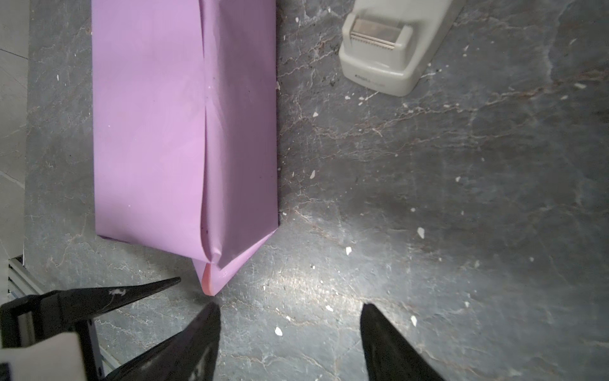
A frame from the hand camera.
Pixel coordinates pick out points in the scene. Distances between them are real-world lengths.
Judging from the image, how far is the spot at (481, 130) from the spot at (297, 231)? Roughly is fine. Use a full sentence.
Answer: The distance of the spot at (481, 130) from the spot at (297, 231) is about 138 mm.
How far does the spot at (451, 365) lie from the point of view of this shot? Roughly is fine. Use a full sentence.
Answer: In camera coordinates, the spot at (451, 365) has a depth of 136 mm.
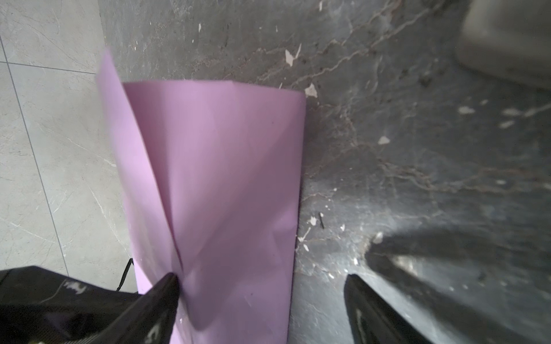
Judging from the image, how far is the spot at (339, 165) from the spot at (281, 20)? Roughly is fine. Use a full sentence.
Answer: The distance of the spot at (339, 165) from the spot at (281, 20) is about 87 mm.
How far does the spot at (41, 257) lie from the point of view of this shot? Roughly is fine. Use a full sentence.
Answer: In camera coordinates, the spot at (41, 257) has a depth of 537 mm.
